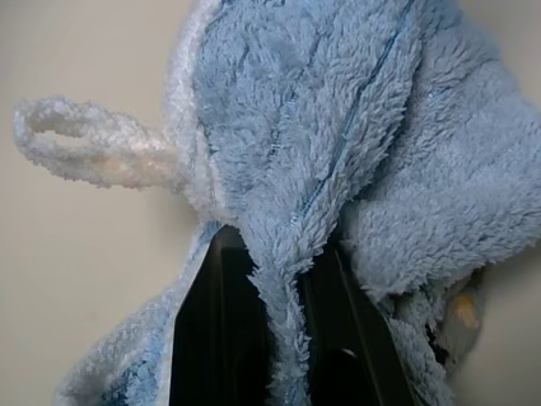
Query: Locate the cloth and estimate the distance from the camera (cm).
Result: (321, 96), 12 cm
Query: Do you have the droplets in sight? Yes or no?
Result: No
